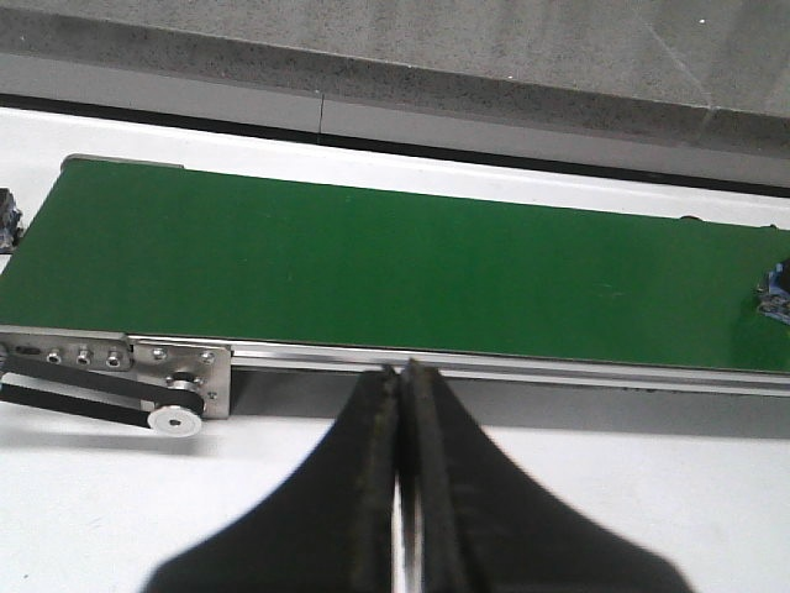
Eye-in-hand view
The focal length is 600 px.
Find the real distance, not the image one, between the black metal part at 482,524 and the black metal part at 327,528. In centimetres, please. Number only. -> 1.6
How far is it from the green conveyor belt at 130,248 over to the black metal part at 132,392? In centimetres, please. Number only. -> 9.3
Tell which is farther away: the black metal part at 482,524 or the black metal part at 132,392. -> black metal part at 132,392
